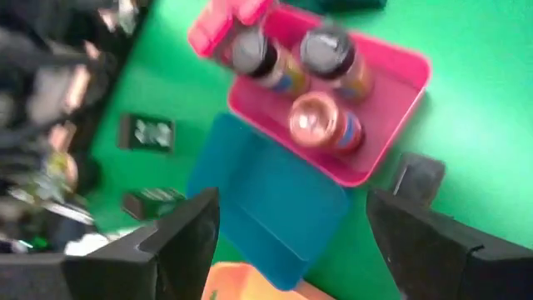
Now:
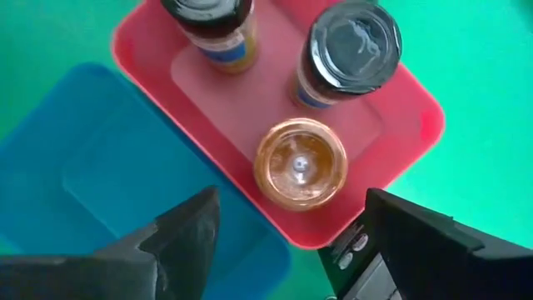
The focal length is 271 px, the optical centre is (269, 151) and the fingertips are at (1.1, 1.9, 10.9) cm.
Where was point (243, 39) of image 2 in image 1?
[282, 71]
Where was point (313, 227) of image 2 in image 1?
[357, 169]
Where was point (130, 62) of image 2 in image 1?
[241, 110]
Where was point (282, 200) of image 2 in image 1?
[306, 144]
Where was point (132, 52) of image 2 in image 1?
[240, 104]
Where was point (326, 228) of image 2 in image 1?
[366, 166]
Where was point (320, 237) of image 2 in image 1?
[361, 173]
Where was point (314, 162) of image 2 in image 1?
[314, 115]
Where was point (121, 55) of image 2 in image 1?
[234, 107]
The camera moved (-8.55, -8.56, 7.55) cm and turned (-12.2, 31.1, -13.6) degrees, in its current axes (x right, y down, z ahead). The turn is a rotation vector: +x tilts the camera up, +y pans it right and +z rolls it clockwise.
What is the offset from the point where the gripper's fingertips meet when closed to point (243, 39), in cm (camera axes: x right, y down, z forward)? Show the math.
In image 1: (282, 71)
Lens distortion: small
Corrected for the turn = (282, 71) rotated by (12.2, -31.1, 13.6) degrees = (150, -25)
Disparity in x = 150 − 243 = -93 px
Pixels from centre = 150 − 269 = -119 px
Depth = (focal length × move right − pixels from centre × move ahead) ÷ disparity = (271 × (-8.55) − (-119) × 7.55) ÷ (-93) = (-2317.05 − (-898.45)) ÷ (-93) = -1418.6 ÷ (-93) = 15.3 cm
Right of the camera = (x − centre x) × depth ÷ focal length = (243 − 269) × 15.3 ÷ 271 = -1.5 cm
Down from the camera = (y − centre y) × depth ÷ focal length = (39 − 151) × 15.3 ÷ 271 = -6.3 cm
From the fingertips = (right, down, depth) − fingertips = (-1.5, -6.3, 15.3) − (1.1, 1.9, 10.9) = (-2.6, -8.2, 4.4) cm
Between the fingers? no
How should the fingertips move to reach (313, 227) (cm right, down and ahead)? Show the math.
In image 1: (357, 169)
Lens distortion: small
Corrected for the turn = (357, 169) rotated by (12.2, -31.1, 13.6) degrees = (207, 113)
Disparity in y = 113 − 227 = -114 px
Pixels from centre = 113 − 151 = -38 px
Depth = (focal length × move down − pixels from centre × move ahead) ÷ disparity = (271 × (-8.56) − (-38) × 7.55) ÷ (-114) = (-2319.76 − (-286.9)) ÷ (-114) = -2032.86 ÷ (-114) = 17.8 cm
Right of the camera = (x − centre x) × depth ÷ focal length = (313 − 269) × 17.8 ÷ 271 = 2.9 cm
Down from the camera = (y − centre y) × depth ÷ focal length = (227 − 151) × 17.8 ÷ 271 = 5.0 cm
From the fingertips = (right, down, depth) − fingertips = (2.9, 5.0, 17.8) − (1.1, 1.9, 10.9) = (1.8, 3.1, 6.9) cm
Between the fingers? no
